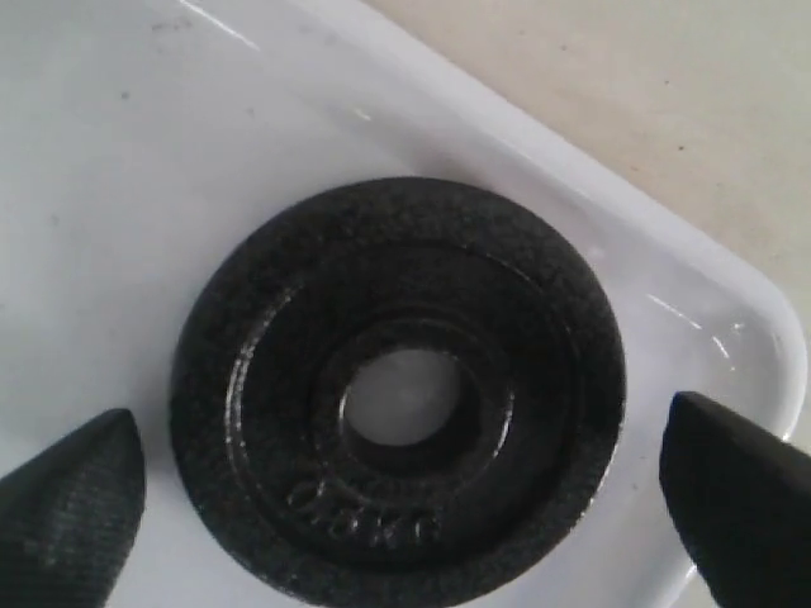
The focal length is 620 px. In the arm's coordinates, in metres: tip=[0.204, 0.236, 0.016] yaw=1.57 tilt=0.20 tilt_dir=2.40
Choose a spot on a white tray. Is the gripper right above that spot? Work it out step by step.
White tray: pixel (165, 123)
Spot straight below the gripper: (401, 421)
Offset right in the image ≈ -0.045 m
Offset up in the image ≈ 0.061 m
Image right, in the arm's axes = (cos(yaw), sin(yaw)) = (cos(1.57), sin(1.57)) = (0.001, 1.000)
Image up, in the arm's axes = (-sin(yaw), cos(yaw)) = (-1.000, 0.001)
Move = offset right × image right + offset up × image up = -0.045 × (0.001, 1.000) + 0.061 × (-1.000, 0.001) = (-0.061, -0.045) m
New position = tip + move = (0.204, 0.236) + (-0.061, -0.045) = (0.143, 0.191) m
Length of the move = √((-0.061)² + (-0.045)²) = 0.076 m
Lined up (within 0.02 m)? 0.076 ≥ 0.02, so no
